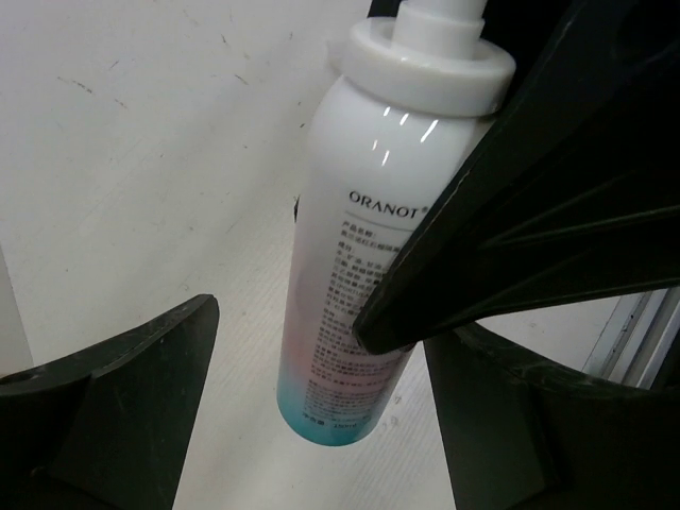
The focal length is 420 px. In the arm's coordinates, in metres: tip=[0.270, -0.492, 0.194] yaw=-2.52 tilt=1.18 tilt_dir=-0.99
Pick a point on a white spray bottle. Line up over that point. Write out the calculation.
White spray bottle: at (351, 244)
Going straight down, the gripper lands at: (316, 306)
Error right in the picture ≈ 0.005 m
Error up in the picture ≈ 0.003 m
Picture right, in the arm's axes = (cos(yaw), sin(yaw)) = (cos(-2.52), sin(-2.52)) = (-0.813, -0.582)
Picture up, in the arm's axes = (-sin(yaw), cos(yaw)) = (0.582, -0.813)
Move = error right · picture right + error up · picture up = 0.005 · (-0.813, -0.582) + 0.003 · (0.582, -0.813) = (-0.002, -0.005) m
New position = tip + move = (0.270, -0.492) + (-0.002, -0.005) = (0.268, -0.497) m
Length of the move = √((-0.002)² + (-0.005)²) = 0.005 m
Lined up before moving (within 0.02 m)? 0.005 < 0.02, so yes
